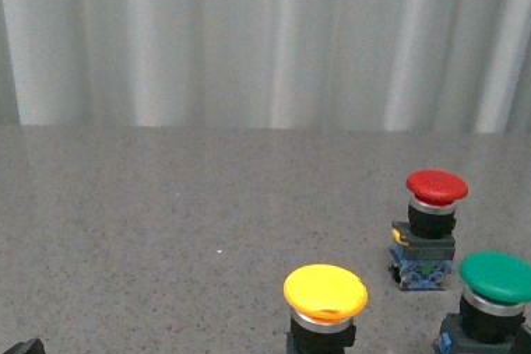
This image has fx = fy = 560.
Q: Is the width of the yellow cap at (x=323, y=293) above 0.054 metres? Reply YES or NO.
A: NO
